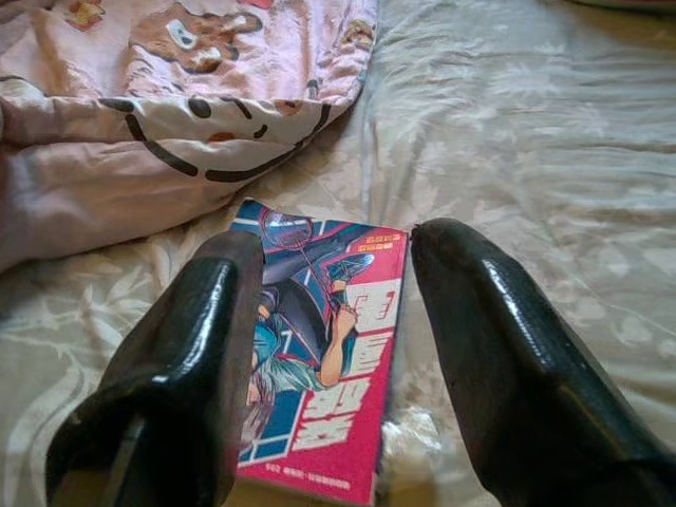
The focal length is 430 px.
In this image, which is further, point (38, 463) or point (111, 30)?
point (111, 30)

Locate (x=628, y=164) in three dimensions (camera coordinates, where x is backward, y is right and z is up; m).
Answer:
(-0.404, 0.283, 0.083)

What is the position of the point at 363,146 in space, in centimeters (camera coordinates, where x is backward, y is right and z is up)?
(-43.5, 2.8, 10.7)

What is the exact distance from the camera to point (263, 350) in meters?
0.276

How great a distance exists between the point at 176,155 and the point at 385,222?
184 millimetres

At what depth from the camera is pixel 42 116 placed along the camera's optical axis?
329mm

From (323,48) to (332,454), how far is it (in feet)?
1.624

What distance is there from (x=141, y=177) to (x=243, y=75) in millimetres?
227

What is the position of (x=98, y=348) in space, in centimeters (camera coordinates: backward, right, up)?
(-29.1, -16.4, -6.8)

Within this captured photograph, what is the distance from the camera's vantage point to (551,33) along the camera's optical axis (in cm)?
59.9

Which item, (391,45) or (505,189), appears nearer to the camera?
(505,189)

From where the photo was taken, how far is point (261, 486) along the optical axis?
0.760 feet

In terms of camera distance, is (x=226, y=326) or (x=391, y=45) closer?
(x=226, y=326)

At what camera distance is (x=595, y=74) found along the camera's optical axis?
51.9 cm

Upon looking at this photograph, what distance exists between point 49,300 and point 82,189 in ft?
0.292

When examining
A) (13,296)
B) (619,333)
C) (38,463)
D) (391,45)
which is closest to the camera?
(38,463)

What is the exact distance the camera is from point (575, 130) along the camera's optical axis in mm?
446

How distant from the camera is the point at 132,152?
34.5cm

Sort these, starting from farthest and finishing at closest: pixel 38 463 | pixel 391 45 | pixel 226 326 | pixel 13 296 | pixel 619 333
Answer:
pixel 391 45
pixel 13 296
pixel 619 333
pixel 38 463
pixel 226 326

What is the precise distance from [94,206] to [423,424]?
11.53 inches

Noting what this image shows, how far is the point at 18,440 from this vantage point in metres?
0.253

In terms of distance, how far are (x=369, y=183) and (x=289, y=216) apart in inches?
3.44

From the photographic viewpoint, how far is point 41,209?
32.2cm
